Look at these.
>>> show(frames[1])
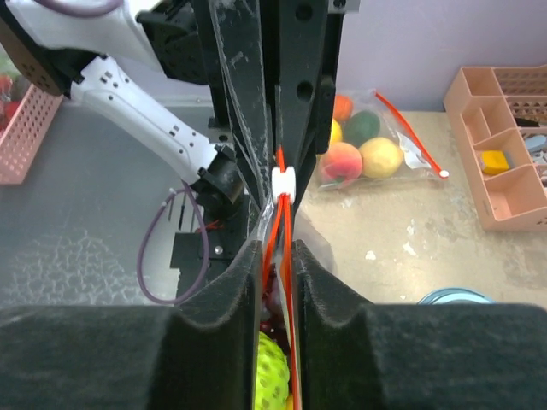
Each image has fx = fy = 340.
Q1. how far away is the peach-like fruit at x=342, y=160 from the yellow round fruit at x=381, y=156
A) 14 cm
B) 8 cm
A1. B

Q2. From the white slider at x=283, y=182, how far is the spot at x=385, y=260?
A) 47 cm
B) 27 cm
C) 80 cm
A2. A

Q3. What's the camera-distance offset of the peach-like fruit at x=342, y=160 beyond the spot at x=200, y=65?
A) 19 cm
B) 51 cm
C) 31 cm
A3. C

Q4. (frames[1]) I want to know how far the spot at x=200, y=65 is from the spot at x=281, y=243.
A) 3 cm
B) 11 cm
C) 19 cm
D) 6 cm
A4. C

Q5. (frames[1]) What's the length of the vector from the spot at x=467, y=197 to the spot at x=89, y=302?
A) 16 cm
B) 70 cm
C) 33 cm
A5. B

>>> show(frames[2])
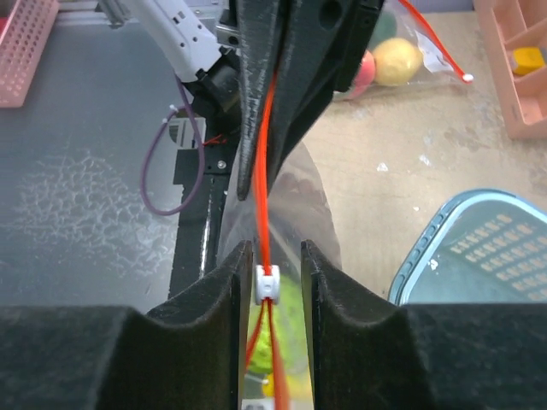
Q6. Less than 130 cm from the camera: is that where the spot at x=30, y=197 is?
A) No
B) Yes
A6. B

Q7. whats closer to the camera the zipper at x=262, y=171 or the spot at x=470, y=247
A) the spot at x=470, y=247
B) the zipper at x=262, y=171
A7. B

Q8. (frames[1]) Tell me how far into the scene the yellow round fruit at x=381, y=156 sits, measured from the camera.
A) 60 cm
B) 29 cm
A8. A

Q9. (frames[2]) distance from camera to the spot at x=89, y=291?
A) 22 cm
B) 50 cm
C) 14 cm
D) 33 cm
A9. B

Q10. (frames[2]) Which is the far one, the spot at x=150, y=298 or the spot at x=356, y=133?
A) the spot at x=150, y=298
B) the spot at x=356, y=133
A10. B

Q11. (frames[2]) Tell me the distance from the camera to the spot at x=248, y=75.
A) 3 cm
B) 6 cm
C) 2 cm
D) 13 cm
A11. D

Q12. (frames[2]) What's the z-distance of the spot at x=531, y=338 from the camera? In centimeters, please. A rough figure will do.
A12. 3 cm

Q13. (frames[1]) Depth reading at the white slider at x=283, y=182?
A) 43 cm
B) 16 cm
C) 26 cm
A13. B

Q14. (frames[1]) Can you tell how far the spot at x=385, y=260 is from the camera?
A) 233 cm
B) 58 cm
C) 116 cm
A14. B

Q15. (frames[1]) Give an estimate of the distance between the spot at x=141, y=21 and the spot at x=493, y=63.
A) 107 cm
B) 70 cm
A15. B

